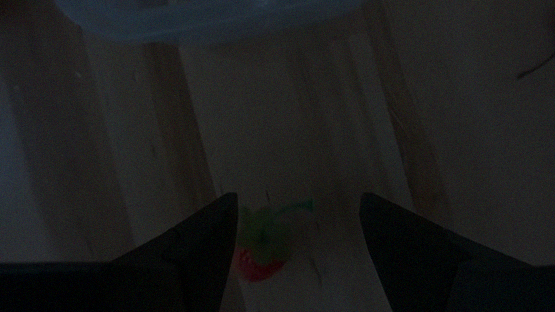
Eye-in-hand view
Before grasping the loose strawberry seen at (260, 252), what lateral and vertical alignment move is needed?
0.8 inches to the left, 1.2 inches down

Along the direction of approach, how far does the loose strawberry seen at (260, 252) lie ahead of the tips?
0.5 inches

